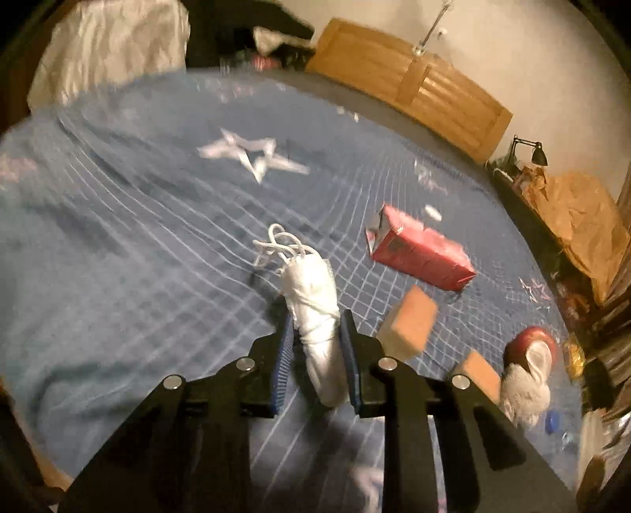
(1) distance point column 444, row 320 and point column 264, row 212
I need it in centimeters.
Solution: 19.7
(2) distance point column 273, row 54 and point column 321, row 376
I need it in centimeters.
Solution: 168.6
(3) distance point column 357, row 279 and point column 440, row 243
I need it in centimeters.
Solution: 10.7
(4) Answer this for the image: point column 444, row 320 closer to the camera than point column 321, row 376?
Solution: Nope.
